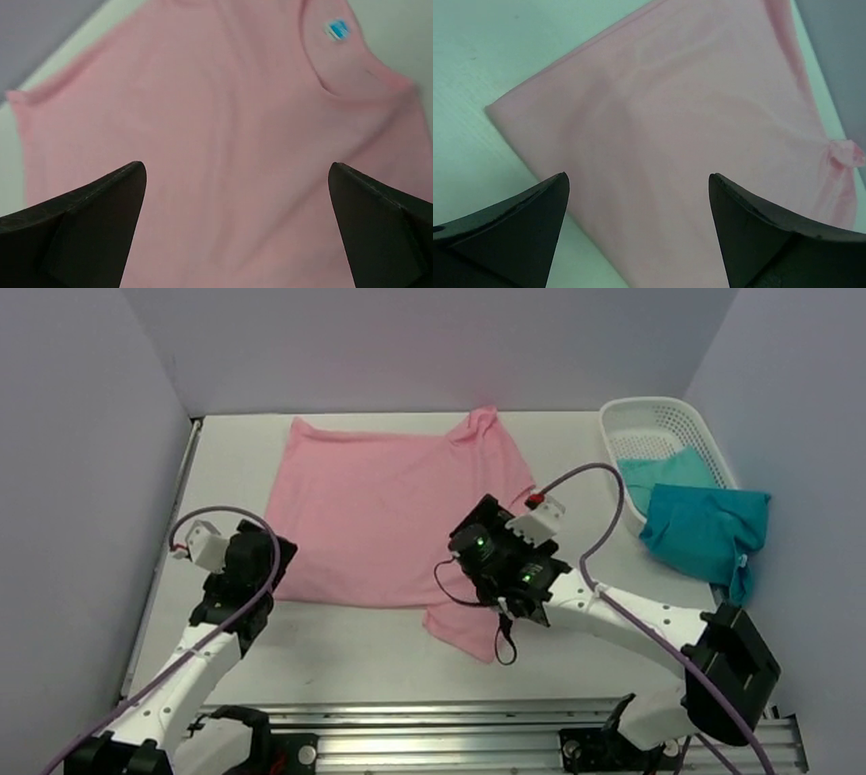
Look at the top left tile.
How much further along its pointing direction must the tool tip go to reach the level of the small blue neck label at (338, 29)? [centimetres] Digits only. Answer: 19.9
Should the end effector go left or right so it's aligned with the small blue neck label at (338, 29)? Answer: right
